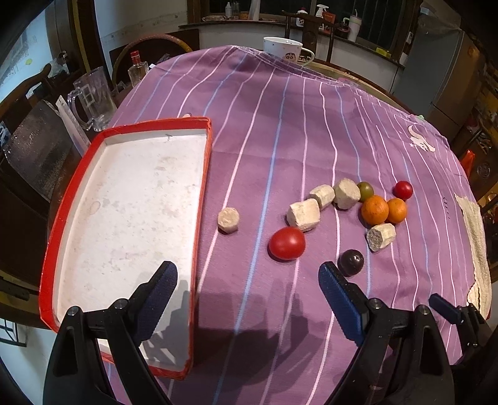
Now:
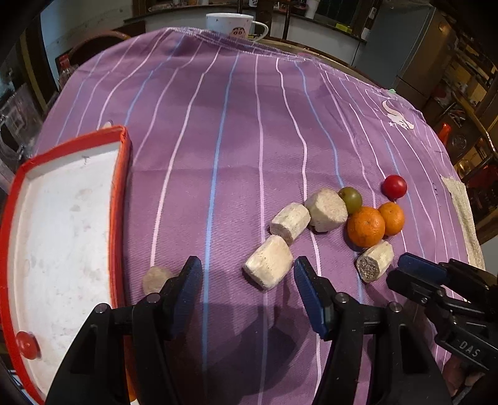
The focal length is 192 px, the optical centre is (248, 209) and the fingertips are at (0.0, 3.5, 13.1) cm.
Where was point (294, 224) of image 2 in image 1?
[323, 195]
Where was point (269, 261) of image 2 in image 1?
[304, 209]
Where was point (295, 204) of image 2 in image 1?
[325, 185]
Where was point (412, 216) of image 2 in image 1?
[418, 217]
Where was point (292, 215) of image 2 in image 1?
[323, 190]
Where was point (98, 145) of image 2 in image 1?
[182, 128]
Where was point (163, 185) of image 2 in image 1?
[236, 163]
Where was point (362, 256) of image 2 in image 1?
[370, 229]
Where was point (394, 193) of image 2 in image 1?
[402, 194]
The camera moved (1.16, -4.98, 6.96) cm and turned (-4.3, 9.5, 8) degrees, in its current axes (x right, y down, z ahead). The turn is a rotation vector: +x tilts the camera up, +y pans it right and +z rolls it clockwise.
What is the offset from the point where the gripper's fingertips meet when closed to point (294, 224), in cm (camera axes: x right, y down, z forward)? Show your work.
In image 1: (323, 195)
Lens distortion: small
With the camera's turn undone = (323, 195) rotated by (4.3, -9.5, -8) degrees = (285, 174)
Parallax in y = 174 - 224 = -50 px
Pixels from centre = 174 - 209 = -35 px
Depth = (focal length · move down - pixels from centre · move ahead) / parallax = (192 · (-4.98) - (-35) · 6.96) / (-50) = (-956.16 - (-243.6)) / (-50) = -712.56 / (-50) = 14.3 cm
Right of the camera = (x - centre x) · depth / focal length = (294 - 248) · 14.3 / 192 = 3.4 cm
Down from the camera = (y - centre y) · depth / focal length = (224 - 209) · 14.3 / 192 = 1.1 cm
Offset = (right, down, depth) - fingertips = (3.4, 1.1, 14.3) - (0.0, 3.5, 13.1) = (3.4, -2.4, 1.2) cm
Between the fingers? no
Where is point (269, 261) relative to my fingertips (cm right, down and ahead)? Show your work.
In image 1: (304, 209)
Lens distortion: small
With the camera's turn undone = (304, 209) rotated by (4.3, -9.5, -8) degrees = (269, 189)
Parallax in y = 189 - 261 = -72 px
Pixels from centre = 189 - 209 = -20 px
Depth = (focal length · move down - pixels from centre · move ahead) / parallax = (192 · (-4.98) - (-20) · 6.96) / (-72) = (-956.16 - (-139.2)) / (-72) = -816.96 / (-72) = 11.3 cm
Right of the camera ≈ 1.3 cm
Down from the camera ≈ 3.2 cm
Offset = (right, down, depth) - fingertips = (1.3, 3.2, 11.3) - (0.0, 3.5, 13.1) = (1.3, -0.3, -1.8) cm
Between the fingers? yes
